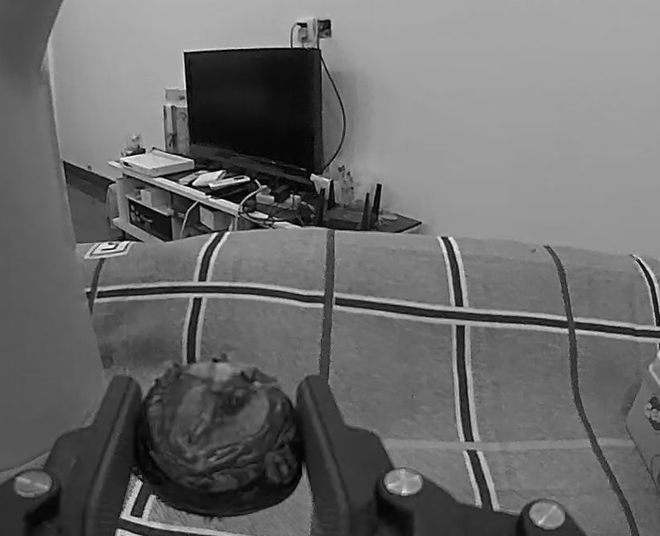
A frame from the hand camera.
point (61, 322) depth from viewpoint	194mm
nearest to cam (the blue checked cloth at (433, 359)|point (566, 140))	The blue checked cloth at (433, 359)
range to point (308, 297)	286mm
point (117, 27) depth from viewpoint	2592mm
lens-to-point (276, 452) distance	101mm
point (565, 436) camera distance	242mm
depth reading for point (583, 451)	232mm
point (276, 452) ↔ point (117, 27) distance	3190mm
